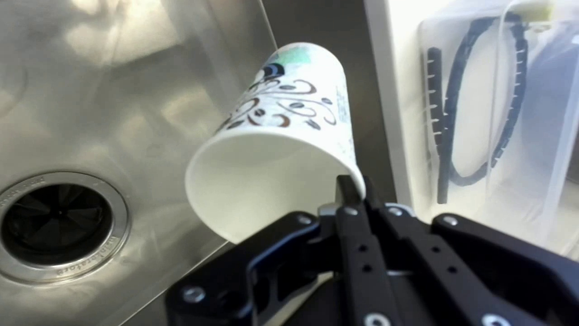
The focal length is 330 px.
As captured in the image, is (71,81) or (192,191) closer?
(192,191)

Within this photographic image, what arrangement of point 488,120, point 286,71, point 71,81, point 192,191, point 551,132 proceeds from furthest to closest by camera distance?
point 551,132
point 488,120
point 71,81
point 286,71
point 192,191

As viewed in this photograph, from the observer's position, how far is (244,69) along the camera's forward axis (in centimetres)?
36.7

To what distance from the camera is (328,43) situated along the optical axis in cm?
30.2

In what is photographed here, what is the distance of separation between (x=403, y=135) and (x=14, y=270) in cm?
37.4

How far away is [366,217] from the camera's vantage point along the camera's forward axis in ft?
0.412

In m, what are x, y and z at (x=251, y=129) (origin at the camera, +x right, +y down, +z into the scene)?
(-0.016, -0.014, 0.132)

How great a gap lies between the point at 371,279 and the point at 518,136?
0.446 meters

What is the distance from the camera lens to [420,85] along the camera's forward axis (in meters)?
0.275

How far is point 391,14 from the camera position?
9.02 inches

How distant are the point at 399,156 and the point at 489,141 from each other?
0.473 feet

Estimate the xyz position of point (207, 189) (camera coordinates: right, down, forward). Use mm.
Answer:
(-41, 13, 161)

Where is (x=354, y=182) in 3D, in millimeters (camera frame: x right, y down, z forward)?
(29, 8, 151)

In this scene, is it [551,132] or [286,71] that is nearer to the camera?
[286,71]

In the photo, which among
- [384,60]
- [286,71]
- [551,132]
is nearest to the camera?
[286,71]

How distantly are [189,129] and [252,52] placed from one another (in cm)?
10.8

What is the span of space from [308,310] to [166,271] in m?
0.362

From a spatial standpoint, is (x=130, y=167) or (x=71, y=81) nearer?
(x=71, y=81)

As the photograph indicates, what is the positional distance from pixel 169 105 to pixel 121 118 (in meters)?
0.047

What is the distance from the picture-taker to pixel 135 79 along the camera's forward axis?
0.308 metres

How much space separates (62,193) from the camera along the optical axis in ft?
1.058

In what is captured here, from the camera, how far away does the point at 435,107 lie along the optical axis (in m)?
0.285

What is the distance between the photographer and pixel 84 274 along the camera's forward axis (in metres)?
0.343
